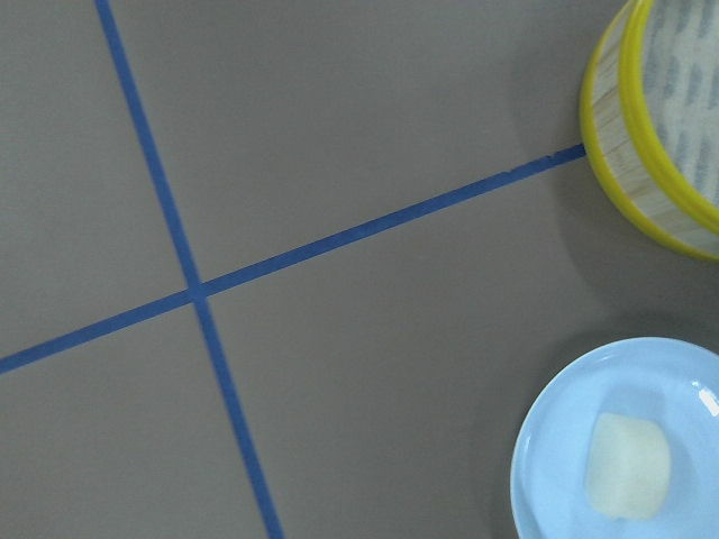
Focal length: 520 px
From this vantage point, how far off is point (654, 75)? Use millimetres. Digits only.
353
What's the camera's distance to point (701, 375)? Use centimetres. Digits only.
35.4
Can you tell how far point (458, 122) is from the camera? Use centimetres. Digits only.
37.7
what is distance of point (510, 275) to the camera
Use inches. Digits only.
14.5
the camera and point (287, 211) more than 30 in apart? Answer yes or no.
No.
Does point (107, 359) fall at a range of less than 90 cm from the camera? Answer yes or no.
Yes.
